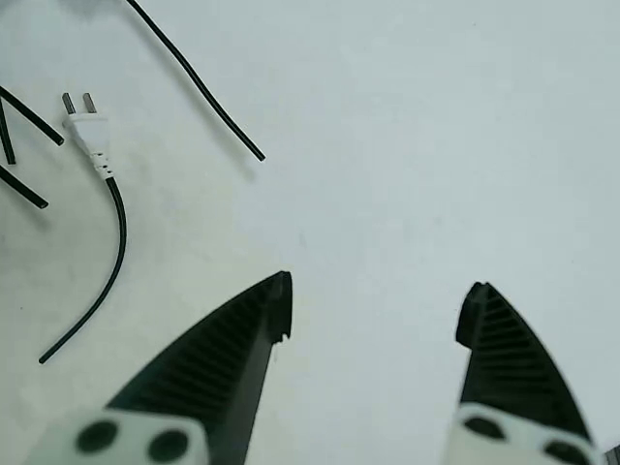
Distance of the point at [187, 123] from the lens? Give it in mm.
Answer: 282 millimeters.
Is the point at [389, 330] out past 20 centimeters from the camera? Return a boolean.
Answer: True
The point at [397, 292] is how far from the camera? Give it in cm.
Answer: 30.5 centimeters.
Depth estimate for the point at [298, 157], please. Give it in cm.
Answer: 29.2 centimeters.
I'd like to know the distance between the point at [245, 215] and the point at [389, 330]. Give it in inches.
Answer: 5.0 inches.
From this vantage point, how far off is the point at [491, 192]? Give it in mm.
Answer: 315 millimeters.
